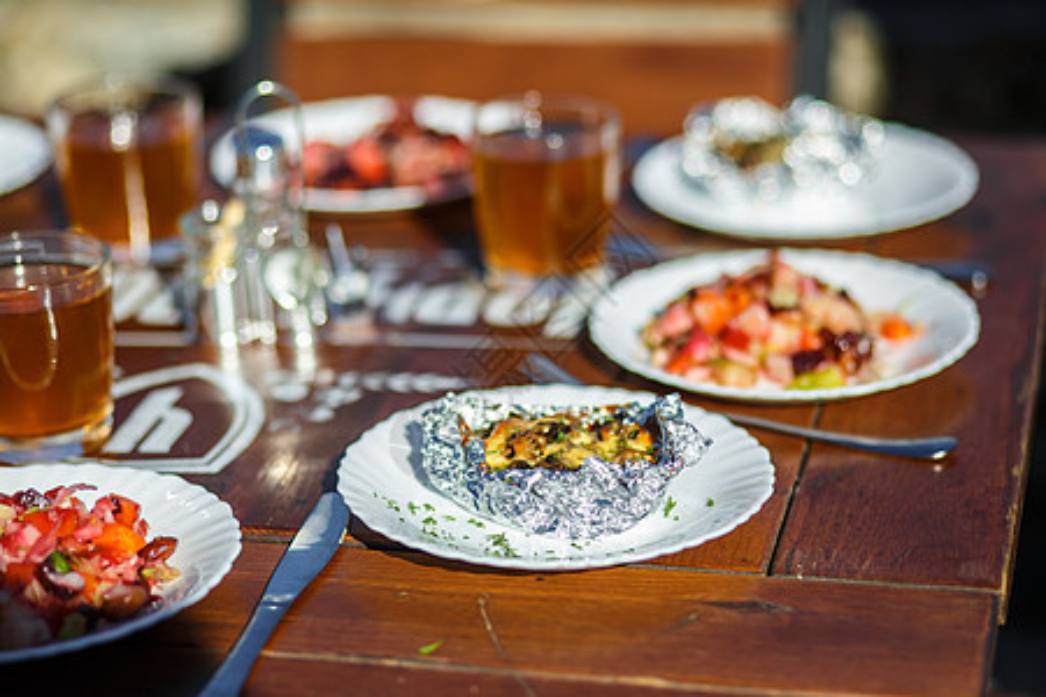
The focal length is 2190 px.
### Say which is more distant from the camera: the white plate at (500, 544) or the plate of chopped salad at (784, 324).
plate of chopped salad

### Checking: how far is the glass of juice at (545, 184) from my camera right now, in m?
1.190

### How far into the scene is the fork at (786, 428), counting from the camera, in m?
0.990

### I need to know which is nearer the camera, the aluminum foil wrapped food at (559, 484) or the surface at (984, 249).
aluminum foil wrapped food at (559, 484)

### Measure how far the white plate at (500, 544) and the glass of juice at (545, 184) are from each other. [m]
0.351

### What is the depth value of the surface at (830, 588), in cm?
87.0

